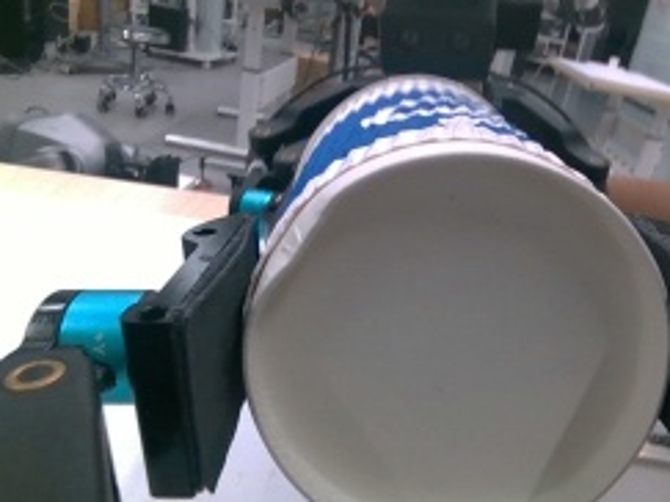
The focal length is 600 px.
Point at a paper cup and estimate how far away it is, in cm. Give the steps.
Pixel: (459, 337)
Edge pixels: (314, 500), (570, 171)
Apparent size = sqrt((570 - 314)**2 + (500 - 171)**2) = 417 px
True size ~ 6.0 cm
Distance = focal length * true size / apparent size = 600 * 6.0 / 417 = 8.6 cm
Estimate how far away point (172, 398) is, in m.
0.07
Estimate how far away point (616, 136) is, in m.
3.75
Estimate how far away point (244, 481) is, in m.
0.26
